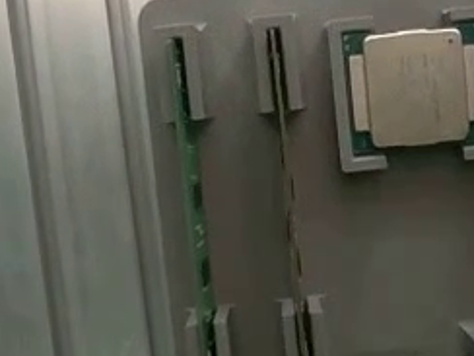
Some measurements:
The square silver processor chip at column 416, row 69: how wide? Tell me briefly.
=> My estimate is 0.038 m.
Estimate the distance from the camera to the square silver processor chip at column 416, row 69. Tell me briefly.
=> Roughly 0.290 m.
